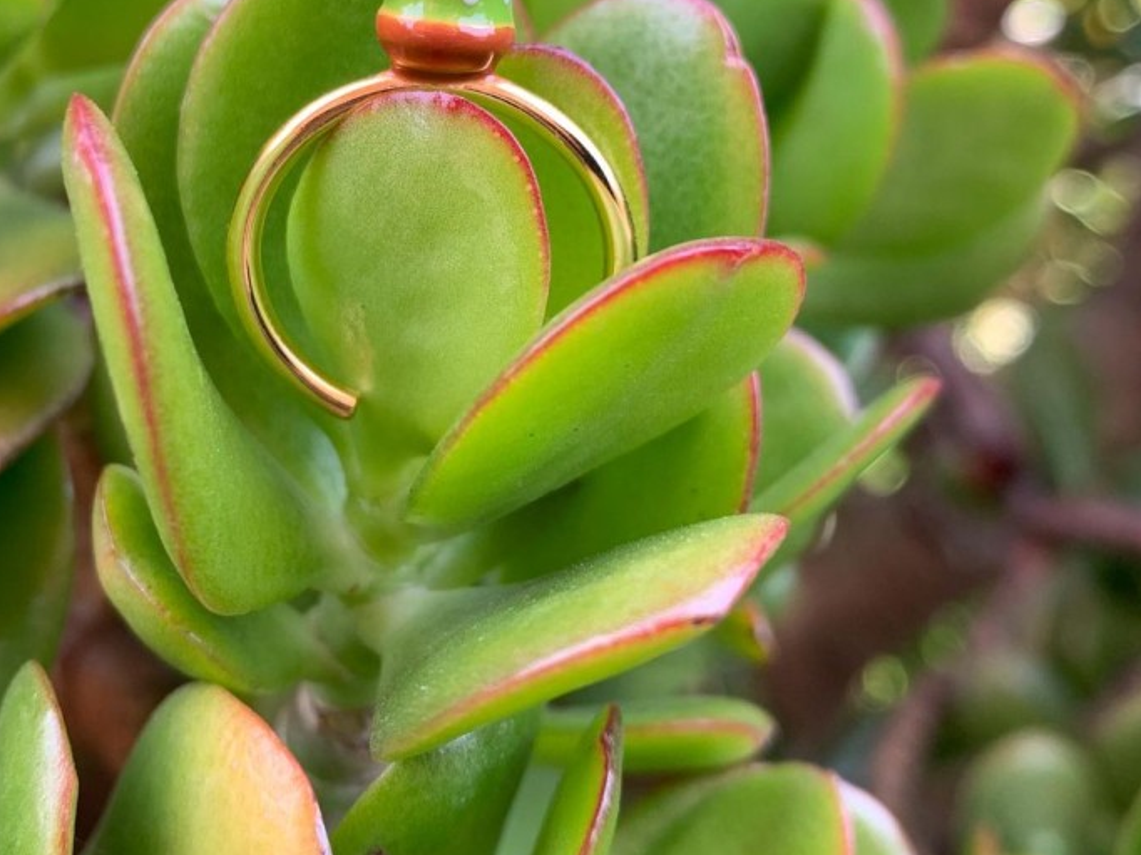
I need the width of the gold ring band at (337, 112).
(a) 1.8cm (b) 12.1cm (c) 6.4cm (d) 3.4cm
(a) 1.8cm
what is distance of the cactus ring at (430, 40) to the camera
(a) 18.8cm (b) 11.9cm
(b) 11.9cm
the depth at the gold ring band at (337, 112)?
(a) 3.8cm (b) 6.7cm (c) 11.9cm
(c) 11.9cm
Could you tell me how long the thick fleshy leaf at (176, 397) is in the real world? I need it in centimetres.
2.4cm
